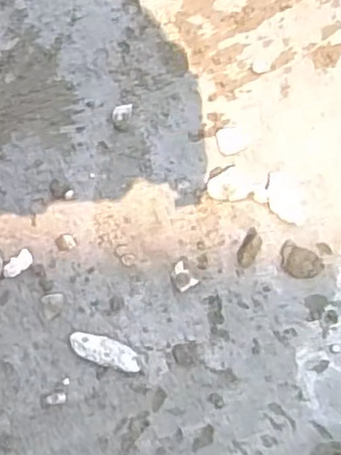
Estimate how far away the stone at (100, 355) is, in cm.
45.1
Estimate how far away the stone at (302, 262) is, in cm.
46.4
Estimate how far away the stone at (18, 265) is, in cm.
46.7
